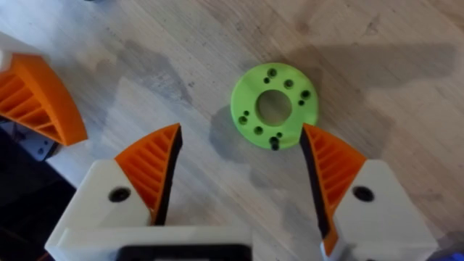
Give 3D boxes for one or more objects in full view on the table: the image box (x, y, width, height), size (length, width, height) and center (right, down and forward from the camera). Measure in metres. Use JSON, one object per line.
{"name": "green plastic ring", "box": [231, 63, 87, 87], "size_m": [0.085, 0.084, 0.020], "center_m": [0.043, -0.026, 0.275]}

